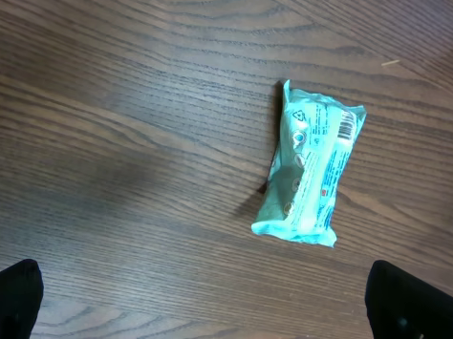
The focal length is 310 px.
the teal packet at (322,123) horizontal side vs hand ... right
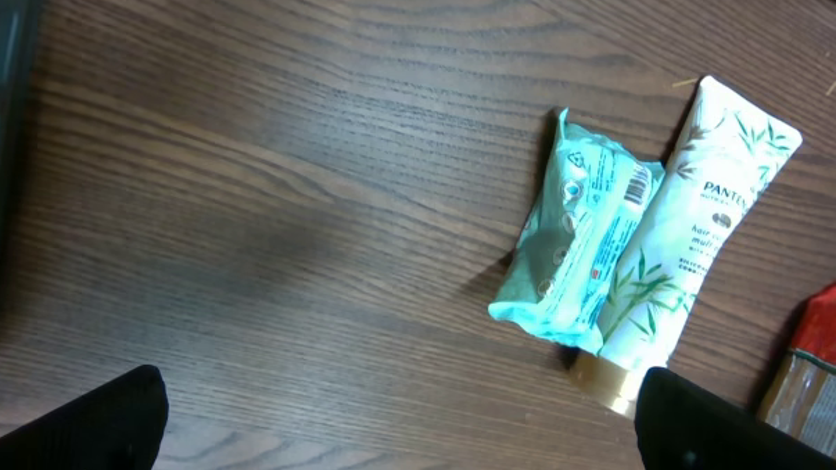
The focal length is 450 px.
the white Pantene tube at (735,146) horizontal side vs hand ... right
